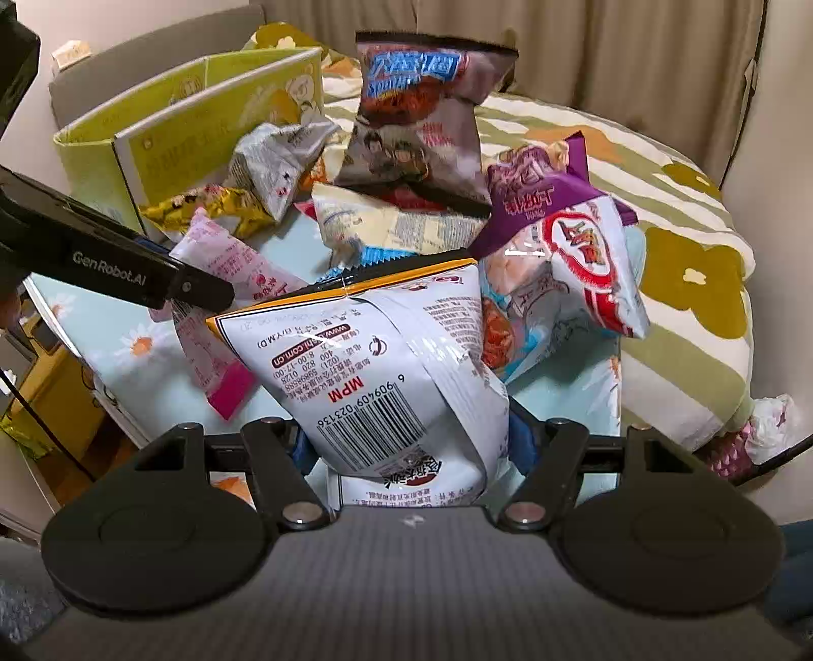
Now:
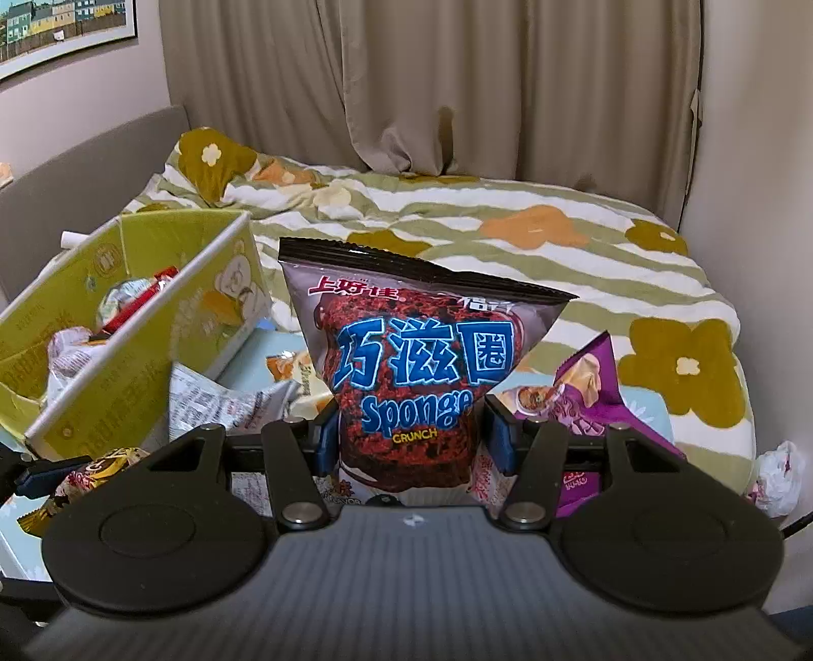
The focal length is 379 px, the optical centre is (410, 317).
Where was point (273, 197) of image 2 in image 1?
[339, 85]
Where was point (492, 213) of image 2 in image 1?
[539, 124]
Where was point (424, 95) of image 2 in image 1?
[492, 18]
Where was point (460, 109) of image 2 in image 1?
[524, 33]
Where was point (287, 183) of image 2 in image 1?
[354, 76]
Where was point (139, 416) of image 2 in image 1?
[202, 159]
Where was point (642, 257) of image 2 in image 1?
[673, 187]
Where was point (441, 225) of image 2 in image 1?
[491, 125]
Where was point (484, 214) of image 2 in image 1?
[532, 124]
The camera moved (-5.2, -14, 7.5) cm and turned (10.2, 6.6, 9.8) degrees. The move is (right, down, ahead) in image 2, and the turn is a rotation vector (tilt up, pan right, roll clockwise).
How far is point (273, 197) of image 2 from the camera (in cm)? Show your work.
In image 1: (339, 85)
Lens distortion: too large to triangulate
Depth by eye ≈ 106.8 cm
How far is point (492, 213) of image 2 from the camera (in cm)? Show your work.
In image 1: (539, 124)
Lens distortion: too large to triangulate
Depth by eye ≈ 98.1 cm
